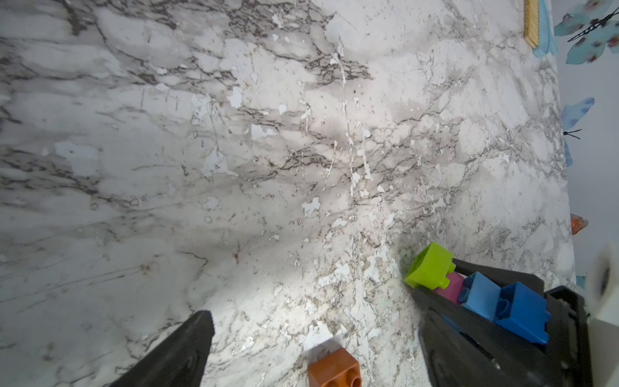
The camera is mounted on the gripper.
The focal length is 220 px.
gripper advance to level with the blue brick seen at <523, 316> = 3.4 cm.
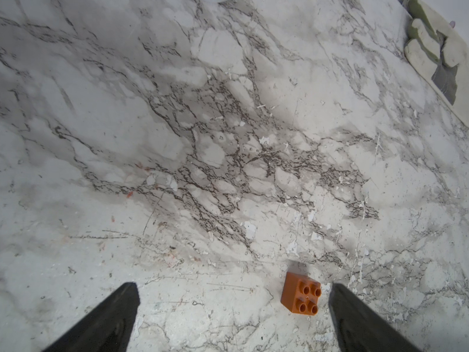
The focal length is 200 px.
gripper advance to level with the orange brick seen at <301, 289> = 6.7 cm.
